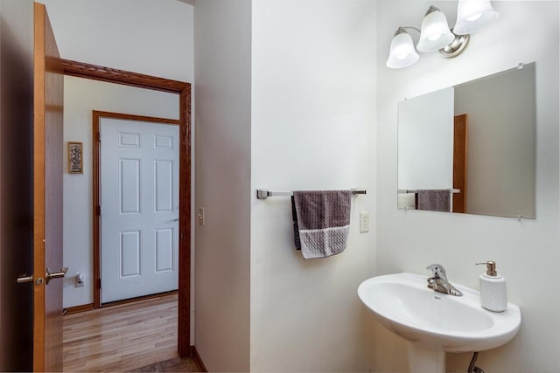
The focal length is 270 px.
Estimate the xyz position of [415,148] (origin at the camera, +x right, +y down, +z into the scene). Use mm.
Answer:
(721, -201, 1424)

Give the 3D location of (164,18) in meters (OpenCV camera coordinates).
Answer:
(-0.85, -1.23, 1.96)

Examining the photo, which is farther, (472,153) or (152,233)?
(152,233)

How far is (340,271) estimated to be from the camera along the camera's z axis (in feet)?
4.91

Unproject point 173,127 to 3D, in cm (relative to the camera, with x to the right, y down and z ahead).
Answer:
(-126, -70, 316)

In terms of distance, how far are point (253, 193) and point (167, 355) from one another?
1686mm

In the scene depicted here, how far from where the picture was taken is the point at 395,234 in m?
1.52

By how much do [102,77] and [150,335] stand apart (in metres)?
2.09

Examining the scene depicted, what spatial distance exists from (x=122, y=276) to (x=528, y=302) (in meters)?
3.30

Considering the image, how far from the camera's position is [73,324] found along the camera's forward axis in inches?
97.1

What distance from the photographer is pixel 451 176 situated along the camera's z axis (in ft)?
4.18

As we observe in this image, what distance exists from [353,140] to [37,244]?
59.3 inches

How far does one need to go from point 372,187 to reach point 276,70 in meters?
0.88

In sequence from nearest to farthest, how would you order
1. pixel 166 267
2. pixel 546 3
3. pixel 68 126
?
pixel 546 3 → pixel 68 126 → pixel 166 267

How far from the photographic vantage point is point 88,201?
2709 mm

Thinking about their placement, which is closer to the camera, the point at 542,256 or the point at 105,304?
the point at 542,256

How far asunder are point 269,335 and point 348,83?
1.39 metres

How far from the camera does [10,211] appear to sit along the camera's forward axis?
1.11 m

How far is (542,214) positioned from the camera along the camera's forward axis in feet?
3.20

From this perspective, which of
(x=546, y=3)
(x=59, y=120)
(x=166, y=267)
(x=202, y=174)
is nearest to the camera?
(x=546, y=3)

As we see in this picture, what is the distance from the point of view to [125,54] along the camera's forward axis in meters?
1.84

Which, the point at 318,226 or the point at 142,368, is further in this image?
the point at 142,368

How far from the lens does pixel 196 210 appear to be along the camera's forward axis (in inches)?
79.5
